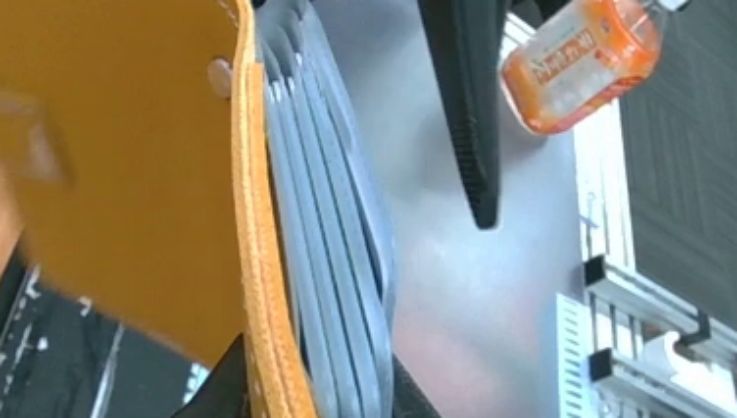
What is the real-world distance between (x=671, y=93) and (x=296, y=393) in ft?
11.422

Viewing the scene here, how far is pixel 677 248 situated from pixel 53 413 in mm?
2620

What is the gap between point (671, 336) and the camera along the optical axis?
2.916 ft

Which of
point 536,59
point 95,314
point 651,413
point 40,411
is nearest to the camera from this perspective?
point 40,411

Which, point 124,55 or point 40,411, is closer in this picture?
point 124,55

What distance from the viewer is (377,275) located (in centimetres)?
11.2

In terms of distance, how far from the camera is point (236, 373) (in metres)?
0.124

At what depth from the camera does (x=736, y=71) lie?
3886 mm

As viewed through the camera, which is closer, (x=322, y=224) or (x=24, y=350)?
(x=322, y=224)

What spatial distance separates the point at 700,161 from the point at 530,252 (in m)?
2.628

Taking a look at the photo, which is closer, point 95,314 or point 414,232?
point 95,314

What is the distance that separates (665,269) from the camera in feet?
8.866

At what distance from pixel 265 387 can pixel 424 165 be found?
2.319ft

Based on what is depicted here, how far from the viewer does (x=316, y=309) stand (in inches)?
4.11

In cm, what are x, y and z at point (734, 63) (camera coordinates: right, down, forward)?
(163.4, -64.6, 389.7)

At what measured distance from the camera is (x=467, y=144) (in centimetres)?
15.8

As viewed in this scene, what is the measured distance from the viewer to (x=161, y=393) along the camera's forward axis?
1.718 feet

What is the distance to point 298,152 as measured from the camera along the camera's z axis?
0.118 metres

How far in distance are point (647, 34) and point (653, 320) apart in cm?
29.6

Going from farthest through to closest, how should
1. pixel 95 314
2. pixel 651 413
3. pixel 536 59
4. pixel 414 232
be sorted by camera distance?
pixel 536 59
pixel 651 413
pixel 414 232
pixel 95 314

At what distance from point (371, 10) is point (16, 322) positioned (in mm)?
503

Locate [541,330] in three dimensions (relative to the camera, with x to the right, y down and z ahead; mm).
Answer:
(161, 114, 795)

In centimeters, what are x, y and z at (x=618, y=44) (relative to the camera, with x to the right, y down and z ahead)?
(23.9, -15.7, 83.4)
